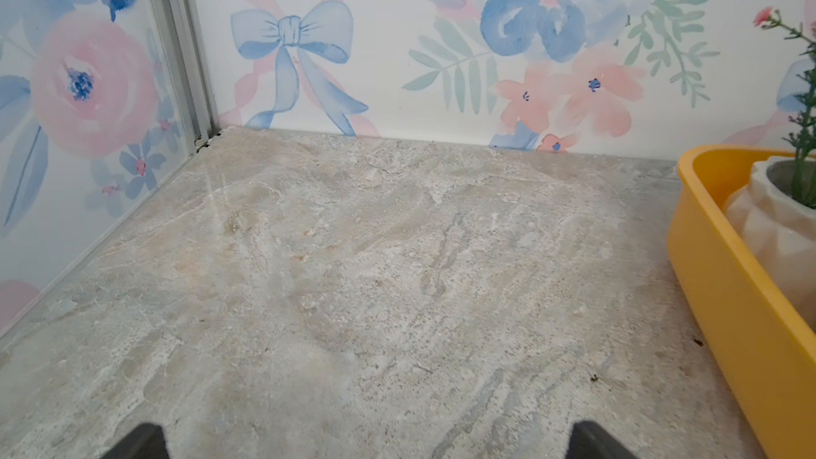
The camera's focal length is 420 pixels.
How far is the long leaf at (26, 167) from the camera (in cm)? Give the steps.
Real span ~ 8.2 cm
Edges: (3, 235), (40, 128)
Span in the image = sqrt((40 - 3)**2 + (235 - 128)**2) = 113 px
Depth = focal length * real span / span in the image = 420 * 8.2 / 113 = 30.5 cm
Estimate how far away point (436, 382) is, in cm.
22.8
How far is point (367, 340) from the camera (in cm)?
25.0
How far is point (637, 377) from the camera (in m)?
0.230
